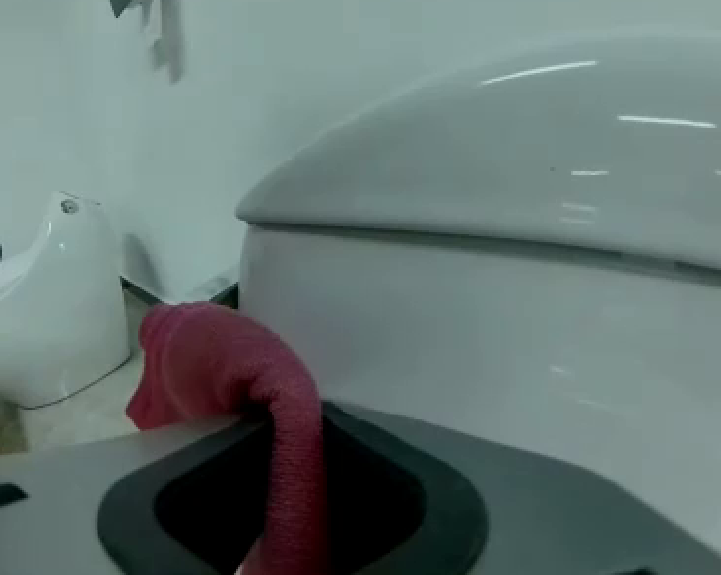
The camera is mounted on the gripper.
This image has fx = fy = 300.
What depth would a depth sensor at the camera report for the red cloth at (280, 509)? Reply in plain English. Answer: Looking through the camera, the red cloth at (280, 509) is about 8.8cm away.
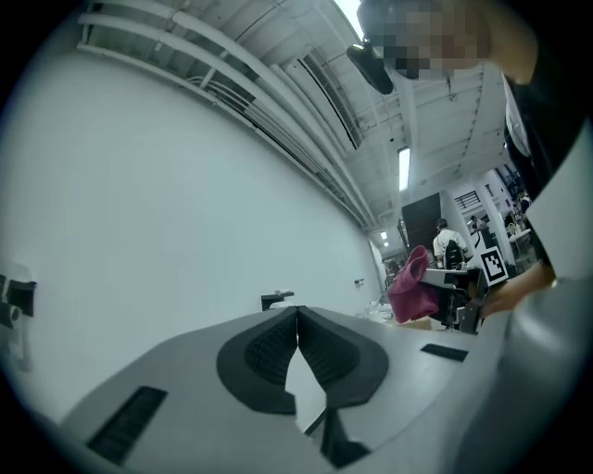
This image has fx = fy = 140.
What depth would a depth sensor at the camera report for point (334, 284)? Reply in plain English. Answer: Looking through the camera, point (334, 284) is about 141.1cm away.
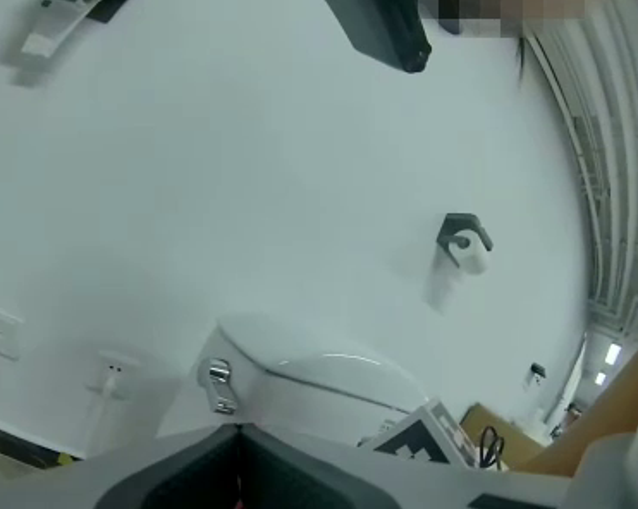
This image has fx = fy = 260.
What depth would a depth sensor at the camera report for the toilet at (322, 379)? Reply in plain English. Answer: Looking through the camera, the toilet at (322, 379) is about 26.5cm away.
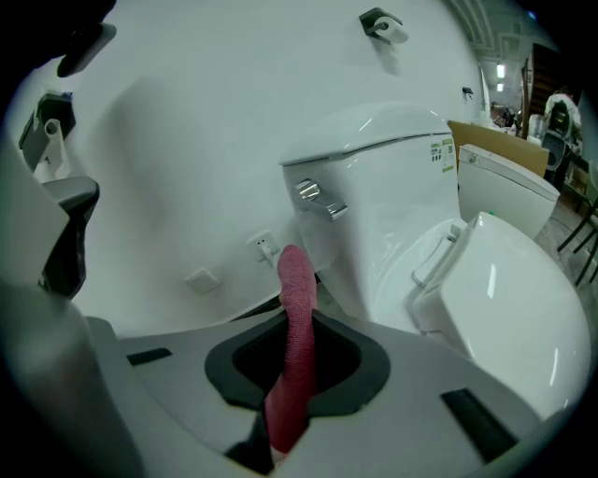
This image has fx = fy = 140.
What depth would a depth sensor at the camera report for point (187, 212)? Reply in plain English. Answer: Looking through the camera, point (187, 212) is about 31.9cm away.
